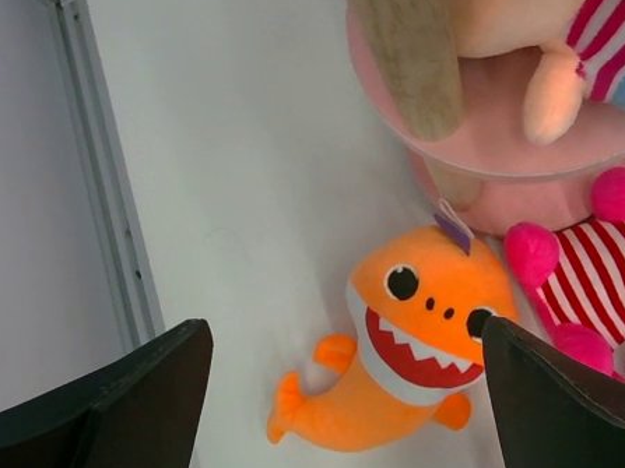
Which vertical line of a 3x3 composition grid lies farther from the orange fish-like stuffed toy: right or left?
Left
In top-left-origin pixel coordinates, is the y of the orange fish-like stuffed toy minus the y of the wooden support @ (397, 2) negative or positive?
Positive
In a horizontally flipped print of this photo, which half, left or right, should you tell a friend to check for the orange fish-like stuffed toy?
Left
